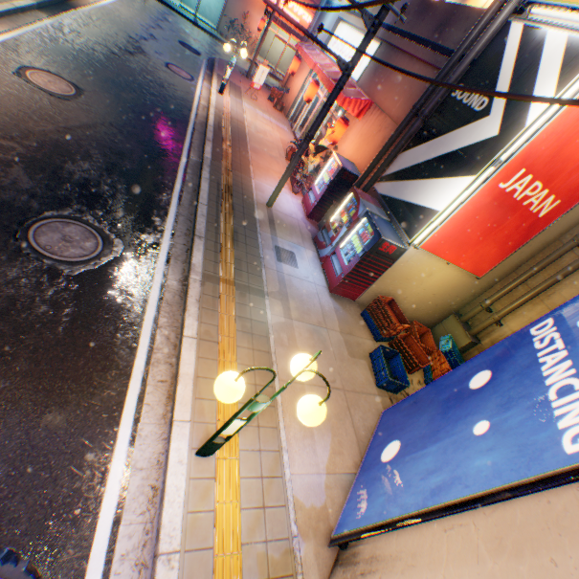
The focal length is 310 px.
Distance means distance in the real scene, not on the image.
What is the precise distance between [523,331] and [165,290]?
5844 millimetres

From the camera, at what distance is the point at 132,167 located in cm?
768

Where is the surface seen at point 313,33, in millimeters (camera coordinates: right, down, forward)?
(1448, -15535, 18518)

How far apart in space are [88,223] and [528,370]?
24.0 ft

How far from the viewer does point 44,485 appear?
324cm

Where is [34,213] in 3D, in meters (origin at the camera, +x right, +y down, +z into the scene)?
(-4.44, -1.32, 5.34)

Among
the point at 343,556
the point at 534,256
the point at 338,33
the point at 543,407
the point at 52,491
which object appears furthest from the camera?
the point at 338,33

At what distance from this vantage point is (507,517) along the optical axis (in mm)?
2653

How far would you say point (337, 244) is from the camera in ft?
28.4

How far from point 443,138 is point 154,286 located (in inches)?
283

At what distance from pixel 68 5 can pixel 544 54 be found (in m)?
17.2

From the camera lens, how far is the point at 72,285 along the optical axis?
15.9 ft

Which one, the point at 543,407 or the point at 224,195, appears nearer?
the point at 543,407

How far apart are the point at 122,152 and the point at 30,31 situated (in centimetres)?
611

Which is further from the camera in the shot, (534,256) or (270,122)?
(270,122)

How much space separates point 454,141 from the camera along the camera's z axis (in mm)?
6883

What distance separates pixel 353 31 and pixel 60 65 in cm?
1221

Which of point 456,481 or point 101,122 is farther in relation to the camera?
point 101,122

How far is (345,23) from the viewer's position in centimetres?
1532

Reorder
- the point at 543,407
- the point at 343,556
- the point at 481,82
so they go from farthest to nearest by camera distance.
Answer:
the point at 481,82, the point at 343,556, the point at 543,407

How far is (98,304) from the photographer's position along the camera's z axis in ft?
15.9

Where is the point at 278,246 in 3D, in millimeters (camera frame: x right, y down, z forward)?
(-318, -1192, 8467)

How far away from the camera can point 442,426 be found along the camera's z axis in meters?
4.07
